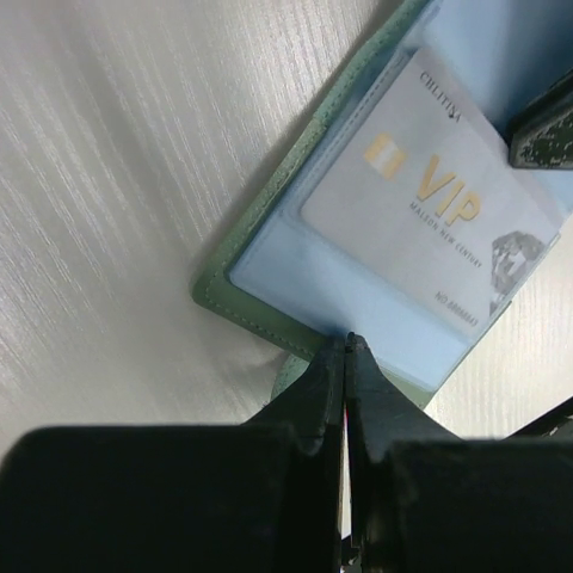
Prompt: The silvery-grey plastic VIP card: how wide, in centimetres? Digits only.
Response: 5.5

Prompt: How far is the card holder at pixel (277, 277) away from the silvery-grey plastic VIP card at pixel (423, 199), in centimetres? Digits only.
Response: 4.9

